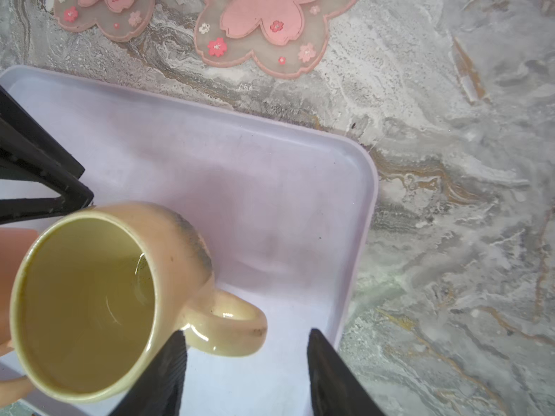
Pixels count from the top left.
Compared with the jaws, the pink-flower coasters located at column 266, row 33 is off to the right.
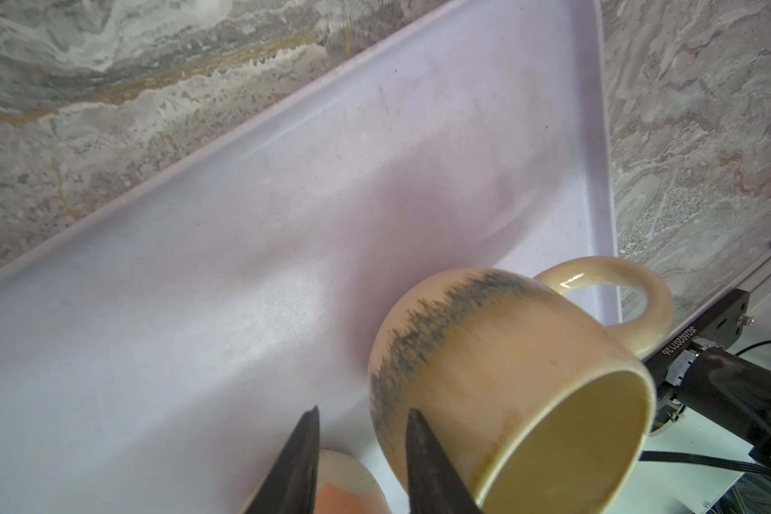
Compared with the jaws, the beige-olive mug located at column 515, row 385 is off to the right.
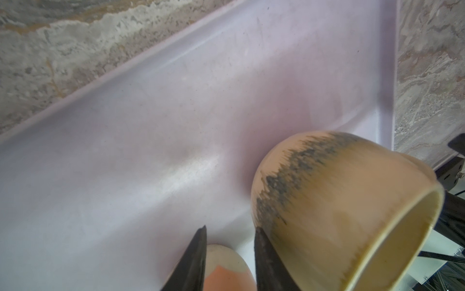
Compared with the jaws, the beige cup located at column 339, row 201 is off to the right.
